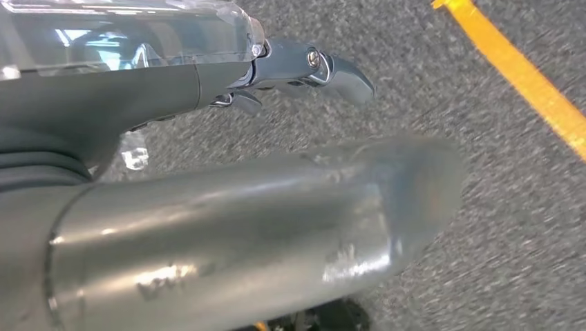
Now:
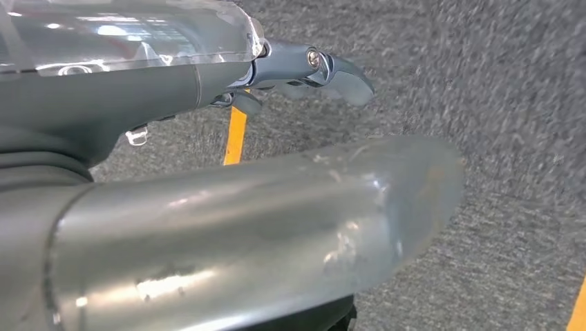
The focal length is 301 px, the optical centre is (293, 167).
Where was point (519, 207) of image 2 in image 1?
[539, 202]
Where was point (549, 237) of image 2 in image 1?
[582, 228]
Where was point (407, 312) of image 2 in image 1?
out of view
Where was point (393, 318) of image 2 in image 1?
out of view
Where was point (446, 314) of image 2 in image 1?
out of view
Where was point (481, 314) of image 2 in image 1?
out of view
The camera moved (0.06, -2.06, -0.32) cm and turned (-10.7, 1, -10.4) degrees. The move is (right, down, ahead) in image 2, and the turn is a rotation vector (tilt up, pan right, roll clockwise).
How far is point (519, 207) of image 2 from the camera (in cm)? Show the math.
In image 1: (539, 202)
Lens distortion: small
With the camera's turn undone = (539, 202) rotated by (10.7, -1, 10.4) degrees = (521, 188)
Disparity in y = 188 - 207 = -19 px
Pixels from centre = 188 - 167 = 21 px
Depth = (focal length · move down - pixels from centre · move ahead) / disparity = (301 · (-2.06) - 21 · (-0.32)) / (-19) = (-620.06 - (-6.72)) / (-19) = -613.34 / (-19) = 32.3 cm
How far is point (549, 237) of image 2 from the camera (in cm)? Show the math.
In image 1: (582, 228)
Lens distortion: small
With the camera's turn undone = (582, 228) rotated by (10.7, -1, 10.4) degrees = (552, 219)
Disparity in y = 219 - 237 = -18 px
Pixels from centre = 219 - 167 = 52 px
Depth = (focal length · move down - pixels from centre · move ahead) / disparity = (301 · (-2.06) - 52 · (-0.32)) / (-18) = (-620.06 - (-16.64)) / (-18) = -603.42 / (-18) = 33.5 cm
